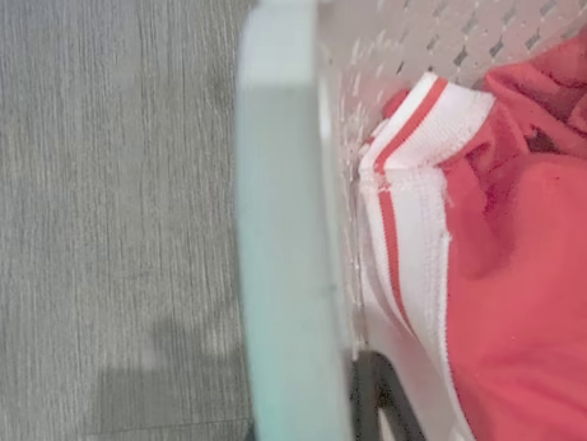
Question: Give the 3D distance separating the spot at (553, 228) and the spot at (147, 185).
Answer: approx 24.0 cm

Question: Depth-wise, which is further back, the spot at (497, 64) or the spot at (150, 278)?
Answer: the spot at (150, 278)

Question: Is the spot at (553, 228) less than 20 cm out from the lens? Yes or no?
Answer: Yes

Question: Compared with the spot at (147, 185), is the spot at (428, 87) closer to the camera? Yes or no?
Answer: Yes

Question: What's the distance to the spot at (108, 353) from the camera position?
Answer: 33.0 cm.

Question: distance from the spot at (150, 278) to the spot at (497, 64)?
Answer: Around 21.9 cm.

Question: Estimate the distance that separates the spot at (21, 433) and the spot at (428, 87).
Answer: I'd say 27.4 cm.

